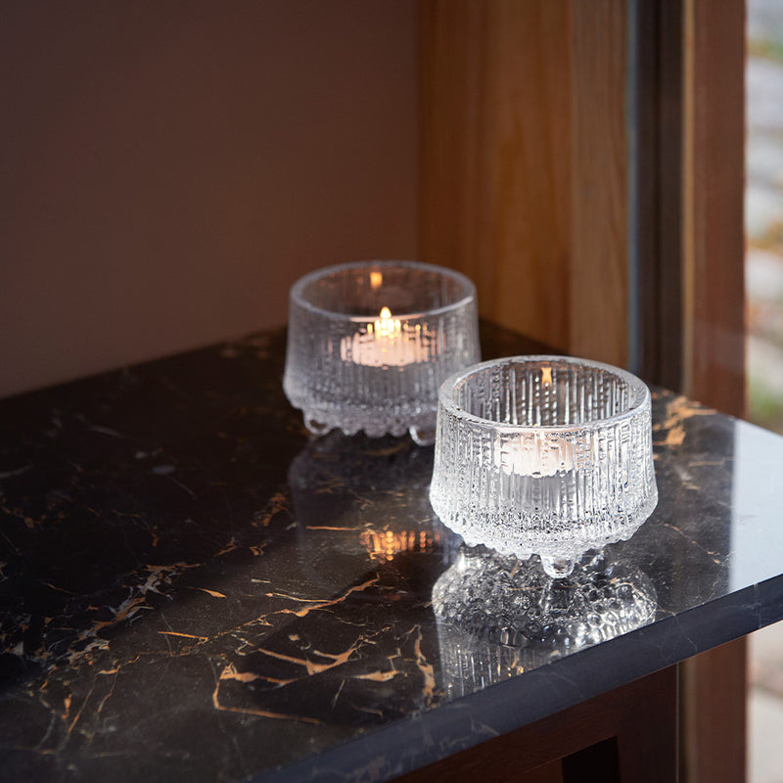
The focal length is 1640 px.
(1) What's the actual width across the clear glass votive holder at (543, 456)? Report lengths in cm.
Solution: Around 7.5 cm
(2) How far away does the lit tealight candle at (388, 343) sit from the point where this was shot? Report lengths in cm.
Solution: Around 67.3 cm
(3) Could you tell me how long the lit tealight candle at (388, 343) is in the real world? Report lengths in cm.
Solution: Around 3.9 cm
